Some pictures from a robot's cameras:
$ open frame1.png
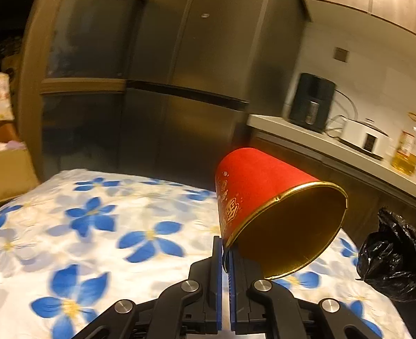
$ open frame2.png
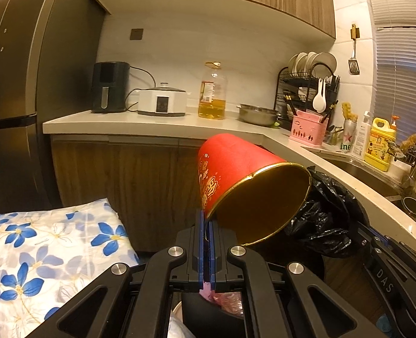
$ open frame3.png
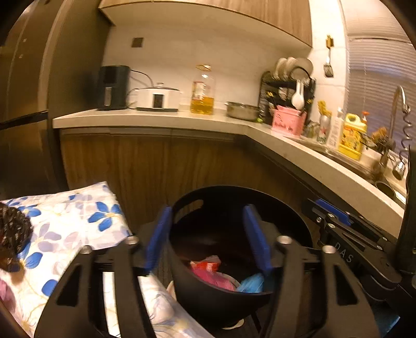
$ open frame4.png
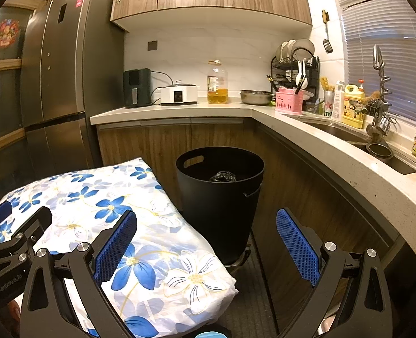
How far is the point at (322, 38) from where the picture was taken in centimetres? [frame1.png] 109
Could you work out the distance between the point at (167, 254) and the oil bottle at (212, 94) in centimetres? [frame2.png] 102
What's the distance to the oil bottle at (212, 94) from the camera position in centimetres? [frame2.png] 99
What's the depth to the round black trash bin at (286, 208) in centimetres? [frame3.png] 27
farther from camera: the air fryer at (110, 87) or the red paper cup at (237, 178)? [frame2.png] air fryer
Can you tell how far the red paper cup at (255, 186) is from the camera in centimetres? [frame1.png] 12
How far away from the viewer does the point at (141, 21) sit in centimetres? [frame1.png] 97
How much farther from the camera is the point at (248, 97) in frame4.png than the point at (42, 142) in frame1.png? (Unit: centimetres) 34
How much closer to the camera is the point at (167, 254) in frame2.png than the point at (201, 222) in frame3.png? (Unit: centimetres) 25
